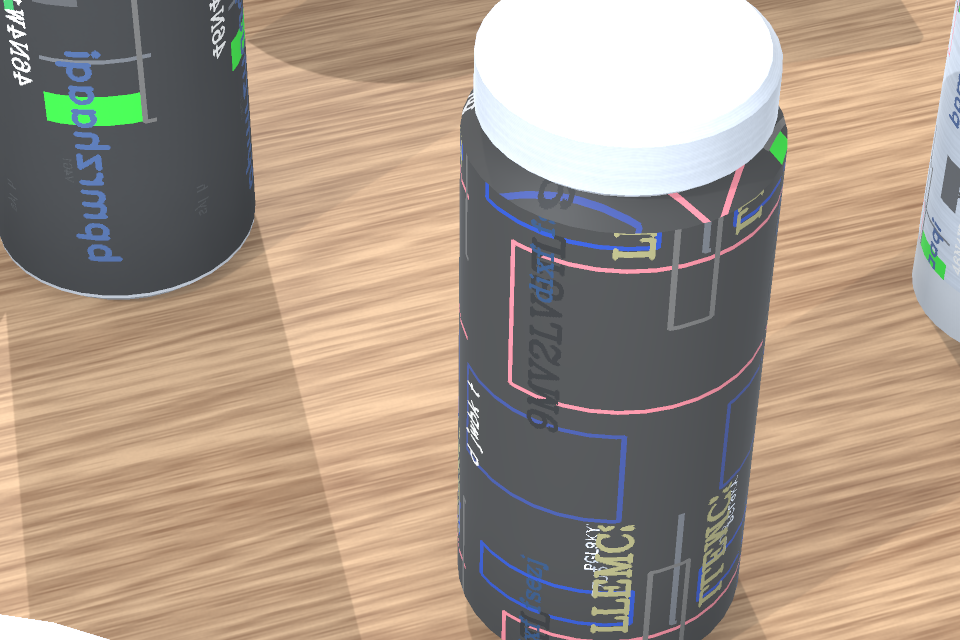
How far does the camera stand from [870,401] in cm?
62.9

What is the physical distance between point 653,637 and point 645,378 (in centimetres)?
7.7

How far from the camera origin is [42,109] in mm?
611

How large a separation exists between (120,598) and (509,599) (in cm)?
9.0

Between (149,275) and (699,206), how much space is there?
8.14 inches

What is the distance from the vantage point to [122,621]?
57.4 centimetres

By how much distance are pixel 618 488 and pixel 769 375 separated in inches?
4.91

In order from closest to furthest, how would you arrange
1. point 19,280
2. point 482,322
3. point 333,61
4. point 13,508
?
point 482,322 < point 13,508 < point 19,280 < point 333,61

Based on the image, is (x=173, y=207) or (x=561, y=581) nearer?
(x=561, y=581)

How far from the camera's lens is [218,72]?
620mm

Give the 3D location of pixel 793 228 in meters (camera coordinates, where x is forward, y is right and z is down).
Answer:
(0.676, 0.082, -0.024)

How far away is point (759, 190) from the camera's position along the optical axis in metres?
0.48

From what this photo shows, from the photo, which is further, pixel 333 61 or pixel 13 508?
pixel 333 61

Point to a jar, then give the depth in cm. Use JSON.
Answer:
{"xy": [613, 311], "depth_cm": 48.8}

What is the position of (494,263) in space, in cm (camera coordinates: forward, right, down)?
(49.6, 0.3, -1.1)

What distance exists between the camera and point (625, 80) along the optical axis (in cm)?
47.6

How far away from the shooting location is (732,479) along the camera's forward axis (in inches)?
21.13

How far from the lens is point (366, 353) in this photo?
63.9 centimetres
